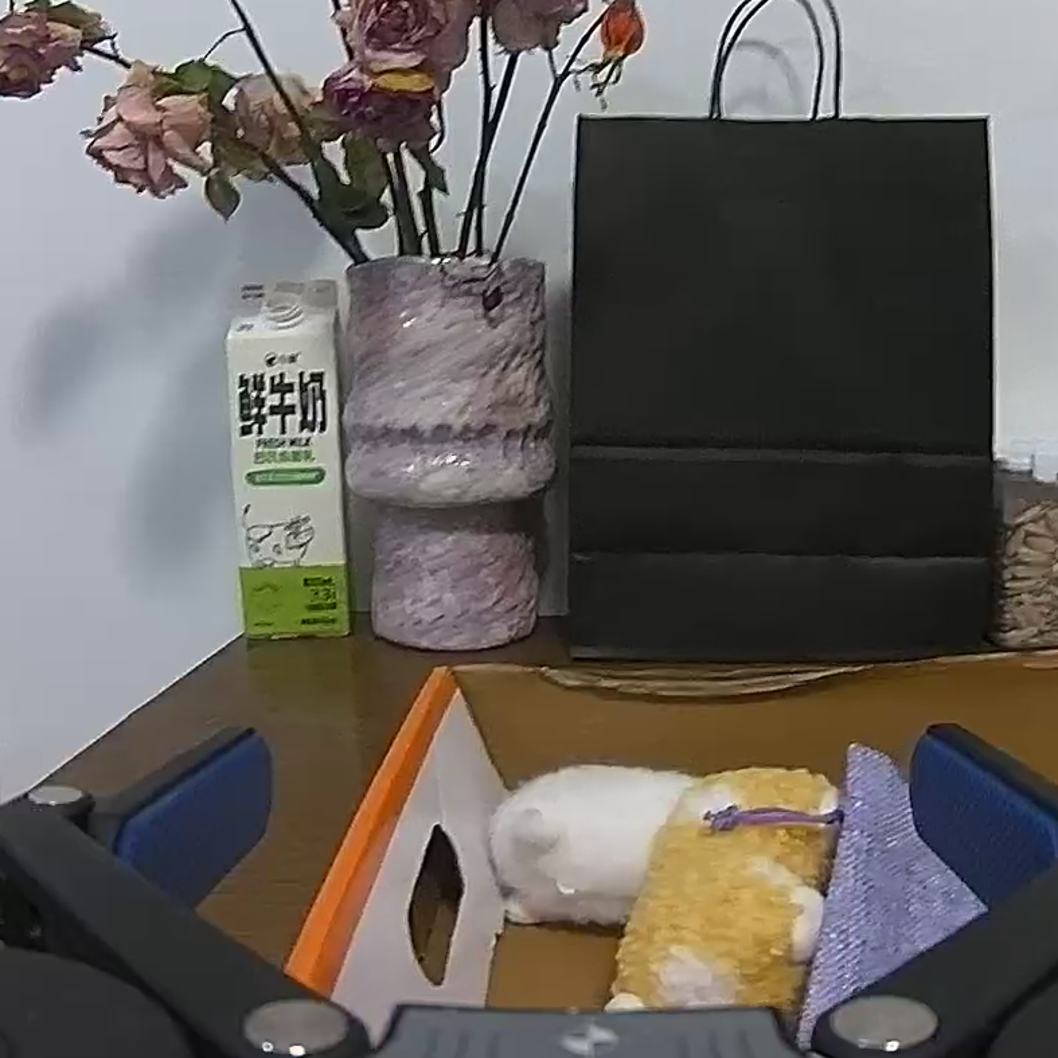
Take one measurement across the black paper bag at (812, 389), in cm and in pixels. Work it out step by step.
True size: about 25.2 cm
Endpoints: (562, 389), (992, 389)
Size in pixels = 992 - 562 = 430 px
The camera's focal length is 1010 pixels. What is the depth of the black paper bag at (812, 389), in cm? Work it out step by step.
Distance = focal length * true size / size in pixels = 1010 * 25.2 / 430 = 59.2 cm
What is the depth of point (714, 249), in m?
0.567
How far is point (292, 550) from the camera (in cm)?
62.6
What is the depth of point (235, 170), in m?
0.538
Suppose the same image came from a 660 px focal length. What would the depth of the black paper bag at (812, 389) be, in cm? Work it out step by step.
Distance = focal length * true size / size in pixels = 660 * 25.2 / 430 = 38.7 cm
